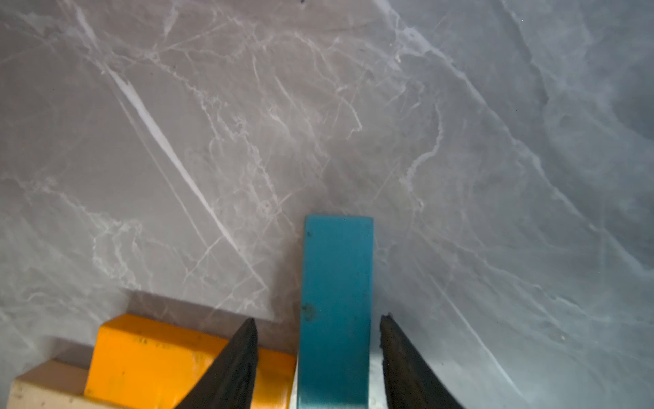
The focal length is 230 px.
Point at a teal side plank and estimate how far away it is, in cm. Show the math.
Pixel: (337, 274)
Opposite edges: (301, 311), (370, 314)
Size in the image = √((370 - 301)² + (314 - 311)²) = 69 px
True size ≈ 2.8 cm
Distance = focal length × true size / size in the image = 230 × 2.8 / 69 = 9.3 cm
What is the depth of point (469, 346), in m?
0.108
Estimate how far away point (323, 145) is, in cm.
11.6
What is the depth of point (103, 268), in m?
0.117
